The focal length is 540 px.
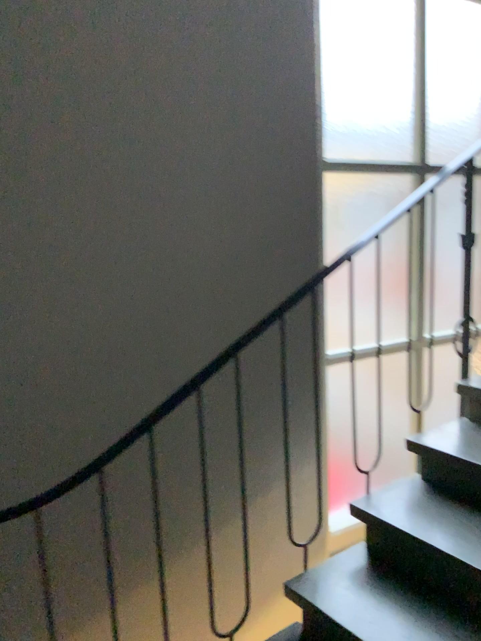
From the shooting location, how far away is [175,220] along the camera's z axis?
1.76 metres

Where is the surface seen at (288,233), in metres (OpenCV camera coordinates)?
(0.18, -0.30, 2.01)

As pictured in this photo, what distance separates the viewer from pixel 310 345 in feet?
6.95

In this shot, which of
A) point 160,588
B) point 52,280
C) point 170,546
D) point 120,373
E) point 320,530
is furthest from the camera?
point 320,530

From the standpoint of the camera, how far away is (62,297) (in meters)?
1.60

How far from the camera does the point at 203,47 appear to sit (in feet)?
5.74

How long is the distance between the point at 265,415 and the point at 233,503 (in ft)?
1.12

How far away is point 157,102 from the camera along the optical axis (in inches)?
66.5

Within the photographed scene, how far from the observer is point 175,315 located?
1.80 m

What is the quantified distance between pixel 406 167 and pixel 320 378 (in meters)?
1.14

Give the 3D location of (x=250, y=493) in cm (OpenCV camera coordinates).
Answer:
(4, 69, 207)

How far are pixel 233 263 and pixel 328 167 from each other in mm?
798

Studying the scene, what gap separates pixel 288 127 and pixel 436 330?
1.43m

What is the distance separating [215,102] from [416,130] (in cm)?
126

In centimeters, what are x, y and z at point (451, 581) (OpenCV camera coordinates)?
(62, 79, 158)

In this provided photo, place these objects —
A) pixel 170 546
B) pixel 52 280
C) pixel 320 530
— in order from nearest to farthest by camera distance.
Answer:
1. pixel 52 280
2. pixel 170 546
3. pixel 320 530

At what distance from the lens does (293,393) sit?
6.88 feet

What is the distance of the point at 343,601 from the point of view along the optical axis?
1.58m

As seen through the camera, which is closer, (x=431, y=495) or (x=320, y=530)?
(x=431, y=495)

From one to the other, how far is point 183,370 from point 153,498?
1.41 ft

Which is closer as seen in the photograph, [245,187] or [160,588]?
[160,588]

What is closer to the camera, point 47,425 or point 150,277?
point 47,425

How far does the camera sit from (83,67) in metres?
1.56
